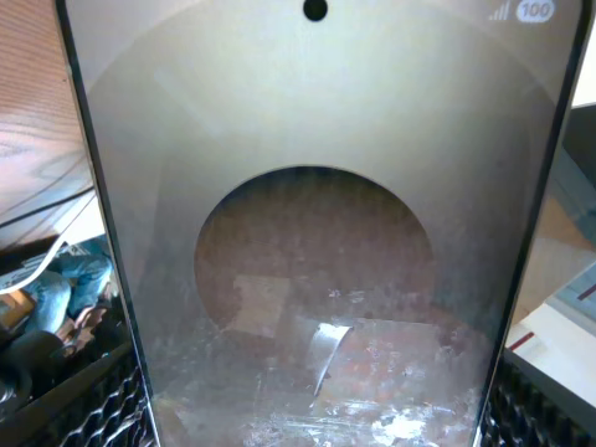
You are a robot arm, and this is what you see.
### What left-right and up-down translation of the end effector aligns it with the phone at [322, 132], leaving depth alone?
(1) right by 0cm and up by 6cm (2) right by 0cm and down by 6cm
(1) right by 0cm and up by 6cm

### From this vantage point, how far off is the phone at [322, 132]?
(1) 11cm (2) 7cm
(2) 7cm

